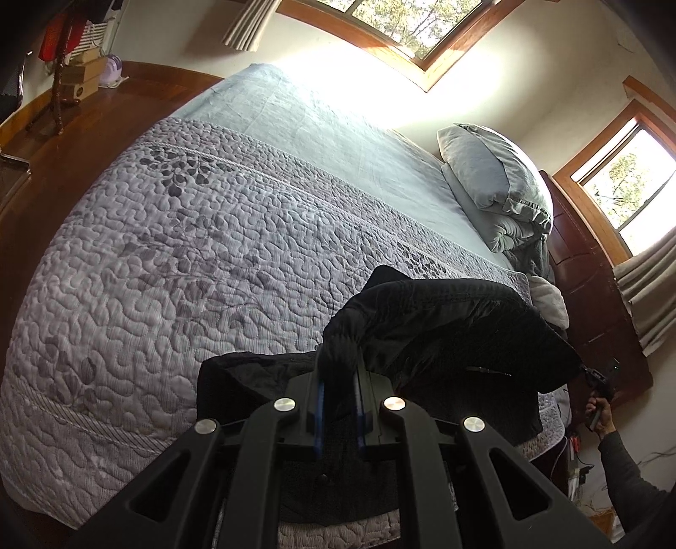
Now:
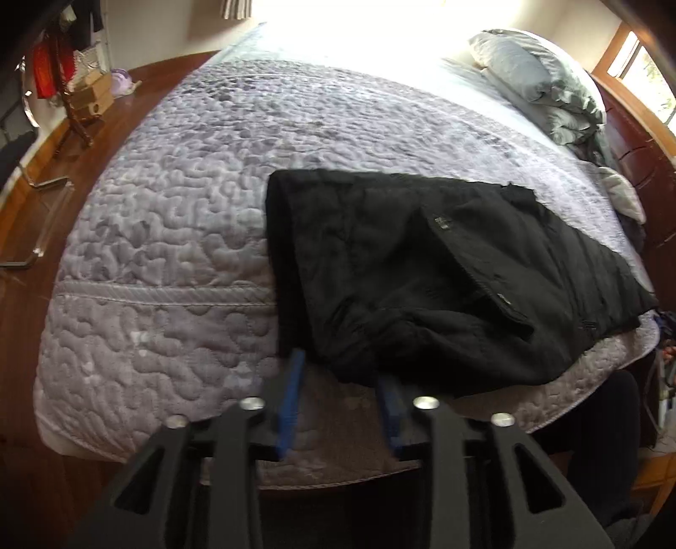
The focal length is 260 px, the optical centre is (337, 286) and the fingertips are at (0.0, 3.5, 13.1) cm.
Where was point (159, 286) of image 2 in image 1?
[109, 425]
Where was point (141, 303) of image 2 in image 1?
[95, 433]
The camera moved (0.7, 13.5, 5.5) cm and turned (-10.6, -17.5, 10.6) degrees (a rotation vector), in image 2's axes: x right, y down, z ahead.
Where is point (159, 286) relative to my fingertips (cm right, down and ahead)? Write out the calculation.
Match in image 1: (109, 425)
Lens distortion: too large to triangulate
Estimated depth ≈ 17.3 cm
Right of the camera ≈ -14.2 cm
Down from the camera ≈ 0.0 cm
From the fingertips = (right, down, depth) - fingertips = (-14.2, 0.0, 17.3) - (0.0, 3.5, 13.1) = (-14.2, -3.5, 4.2) cm
Between the fingers? no
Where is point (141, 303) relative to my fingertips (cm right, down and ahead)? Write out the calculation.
Match in image 1: (95, 433)
Lens distortion: too large to triangulate
Estimated depth ≈ 16.5 cm
Right of the camera ≈ -15.7 cm
Down from the camera ≈ 1.3 cm
From the fingertips = (right, down, depth) - fingertips = (-15.7, 1.3, 16.5) - (0.0, 3.5, 13.1) = (-15.7, -2.2, 3.4) cm
Between the fingers? no
